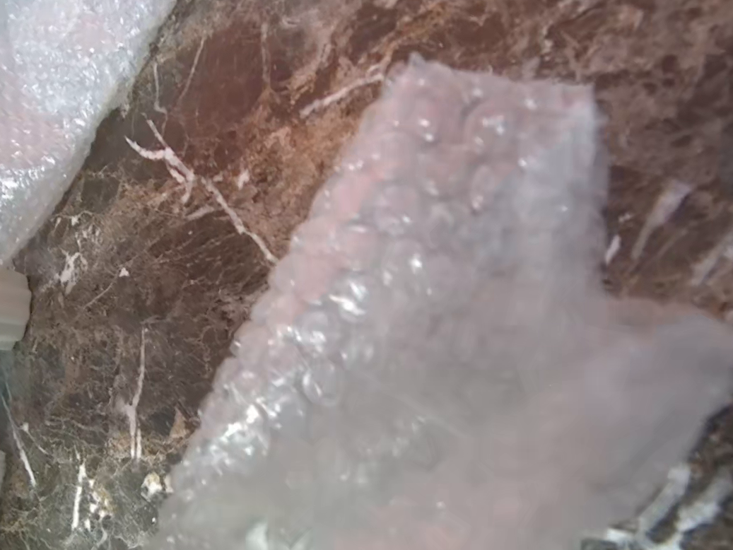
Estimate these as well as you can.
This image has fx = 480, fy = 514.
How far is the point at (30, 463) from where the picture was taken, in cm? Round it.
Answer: 29
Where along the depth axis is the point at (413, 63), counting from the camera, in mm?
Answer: 207
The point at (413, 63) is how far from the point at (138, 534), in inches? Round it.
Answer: 10
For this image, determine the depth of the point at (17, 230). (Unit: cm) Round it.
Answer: 28
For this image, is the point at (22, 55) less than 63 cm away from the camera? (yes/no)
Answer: yes
